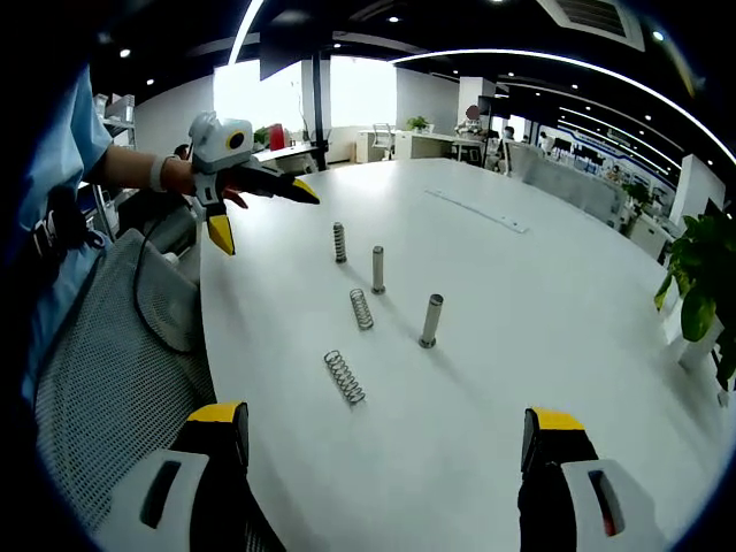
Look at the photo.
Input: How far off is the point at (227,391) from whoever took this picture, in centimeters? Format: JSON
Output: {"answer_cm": 18.5}
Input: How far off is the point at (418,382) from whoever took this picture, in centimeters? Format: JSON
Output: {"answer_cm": 20.4}
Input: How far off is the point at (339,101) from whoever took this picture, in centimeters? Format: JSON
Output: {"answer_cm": 353.2}
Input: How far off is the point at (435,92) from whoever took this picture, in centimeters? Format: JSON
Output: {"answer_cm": 403.7}
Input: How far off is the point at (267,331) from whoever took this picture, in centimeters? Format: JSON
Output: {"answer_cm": 24.5}
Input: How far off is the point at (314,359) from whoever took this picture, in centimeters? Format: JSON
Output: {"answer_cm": 22.0}
